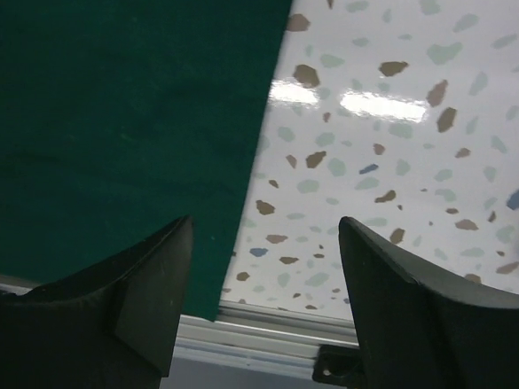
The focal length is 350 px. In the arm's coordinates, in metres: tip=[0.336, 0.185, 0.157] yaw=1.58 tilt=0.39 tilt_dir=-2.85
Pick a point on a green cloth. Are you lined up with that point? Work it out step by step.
Green cloth: at (124, 74)
Where the gripper would land: (288, 115)
Error right in the image ≈ -0.128 m
Error up in the image ≈ 0.030 m
Image right, in the arm's axes = (cos(yaw), sin(yaw)) = (cos(1.58), sin(1.58)) = (-0.009, 1.000)
Image up, in the arm's axes = (-sin(yaw), cos(yaw)) = (-1.000, -0.009)
Move = error right * image right + error up * image up = -0.128 * (-0.009, 1.000) + 0.030 * (-1.000, -0.009) = (-0.029, -0.128) m
Goal = tip + move = (0.336, 0.185) + (-0.029, -0.128) = (0.307, 0.057) m
Distance to move = sqrt((-0.029)^2 + (-0.128)^2) = 0.131 m
Lined up (within 0.02 m)? 0.131 >= 0.02, so no
